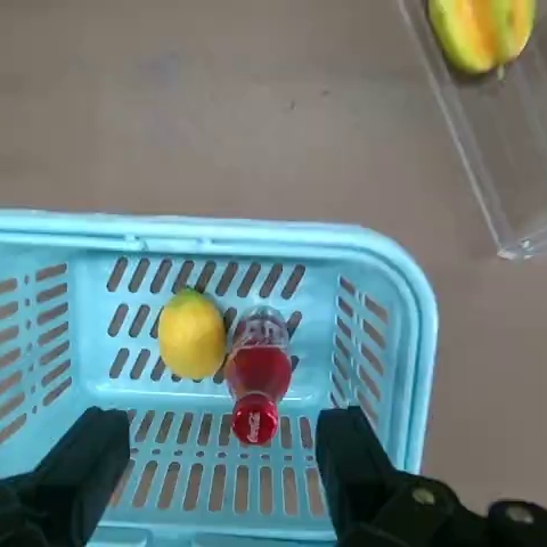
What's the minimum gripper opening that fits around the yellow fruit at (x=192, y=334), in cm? 6.1 centimetres
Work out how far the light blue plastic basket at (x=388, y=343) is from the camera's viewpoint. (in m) 0.291 metres
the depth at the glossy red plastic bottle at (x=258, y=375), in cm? 29.9 centimetres
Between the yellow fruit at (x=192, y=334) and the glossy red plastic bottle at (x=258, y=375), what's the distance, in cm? 11.1 centimetres
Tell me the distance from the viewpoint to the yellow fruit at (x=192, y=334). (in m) 0.392 metres
